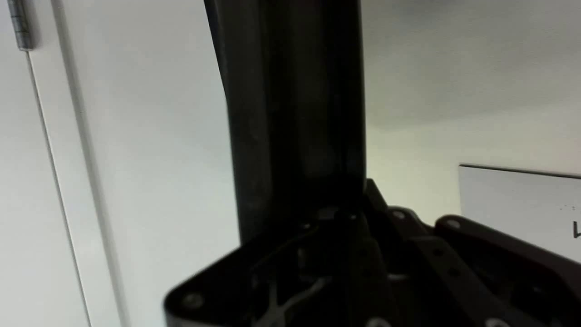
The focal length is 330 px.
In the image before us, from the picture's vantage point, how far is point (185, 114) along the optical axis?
597 millimetres

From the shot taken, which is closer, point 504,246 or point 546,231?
point 504,246

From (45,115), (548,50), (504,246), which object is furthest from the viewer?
(45,115)

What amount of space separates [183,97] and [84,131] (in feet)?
0.586

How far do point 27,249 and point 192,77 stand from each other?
1.329 ft

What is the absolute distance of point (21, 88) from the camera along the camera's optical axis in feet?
1.828

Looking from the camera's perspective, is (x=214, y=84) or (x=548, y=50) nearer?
(x=548, y=50)

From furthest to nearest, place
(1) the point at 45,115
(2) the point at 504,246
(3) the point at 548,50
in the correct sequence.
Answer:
(1) the point at 45,115 → (3) the point at 548,50 → (2) the point at 504,246

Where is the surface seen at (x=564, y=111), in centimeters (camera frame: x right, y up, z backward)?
(30.0, 5.9, -36.8)

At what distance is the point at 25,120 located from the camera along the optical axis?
560 millimetres

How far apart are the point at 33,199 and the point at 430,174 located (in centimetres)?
66.0

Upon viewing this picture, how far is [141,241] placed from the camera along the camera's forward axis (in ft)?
1.995

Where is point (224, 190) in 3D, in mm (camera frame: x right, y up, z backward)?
(-128, -49, -625)

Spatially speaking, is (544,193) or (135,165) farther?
(135,165)

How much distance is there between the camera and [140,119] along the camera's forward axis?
59.0 cm

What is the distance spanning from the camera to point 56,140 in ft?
1.862

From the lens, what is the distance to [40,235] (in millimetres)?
570

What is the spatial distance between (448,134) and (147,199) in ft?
1.688

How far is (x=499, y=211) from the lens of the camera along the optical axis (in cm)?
44.7

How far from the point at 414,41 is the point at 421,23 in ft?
0.083

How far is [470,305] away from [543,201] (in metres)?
0.420

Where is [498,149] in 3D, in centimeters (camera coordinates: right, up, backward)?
(26.8, 2.0, -43.5)

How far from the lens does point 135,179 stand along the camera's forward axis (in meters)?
0.597
